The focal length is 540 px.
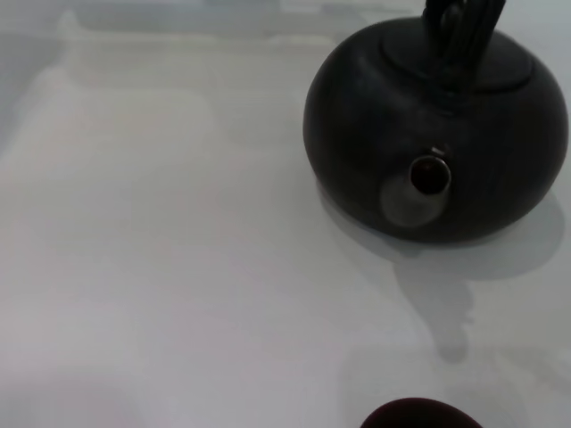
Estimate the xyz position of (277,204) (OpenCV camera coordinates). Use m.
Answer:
(-0.008, -0.006, 0.298)

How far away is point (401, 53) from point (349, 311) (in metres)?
0.121

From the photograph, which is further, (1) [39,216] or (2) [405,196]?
(1) [39,216]

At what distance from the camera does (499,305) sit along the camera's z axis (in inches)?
10.15

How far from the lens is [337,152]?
0.253 meters

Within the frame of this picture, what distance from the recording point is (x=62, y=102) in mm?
355

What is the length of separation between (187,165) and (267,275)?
96mm

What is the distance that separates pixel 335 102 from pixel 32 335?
0.548ft

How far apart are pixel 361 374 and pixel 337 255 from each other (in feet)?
0.220

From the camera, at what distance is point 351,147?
9.72 inches

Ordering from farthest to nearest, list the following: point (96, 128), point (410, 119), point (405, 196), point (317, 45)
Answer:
1. point (317, 45)
2. point (96, 128)
3. point (410, 119)
4. point (405, 196)

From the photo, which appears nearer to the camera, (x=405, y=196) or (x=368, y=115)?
(x=405, y=196)

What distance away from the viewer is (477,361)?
234 millimetres

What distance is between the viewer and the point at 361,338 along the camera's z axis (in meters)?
0.238

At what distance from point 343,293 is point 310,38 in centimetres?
27.2

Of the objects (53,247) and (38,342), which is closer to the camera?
(38,342)

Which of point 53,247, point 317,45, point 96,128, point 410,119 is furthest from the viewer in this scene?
point 317,45

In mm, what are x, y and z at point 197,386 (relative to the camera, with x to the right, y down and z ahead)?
(-37, 68, 215)

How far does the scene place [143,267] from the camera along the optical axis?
258 mm

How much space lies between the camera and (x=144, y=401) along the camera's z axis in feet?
0.687

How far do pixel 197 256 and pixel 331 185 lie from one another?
0.075 meters

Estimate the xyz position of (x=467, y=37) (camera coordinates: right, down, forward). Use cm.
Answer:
(7.1, -7.2, 22.0)

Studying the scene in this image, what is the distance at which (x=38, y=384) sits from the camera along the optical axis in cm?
21.1
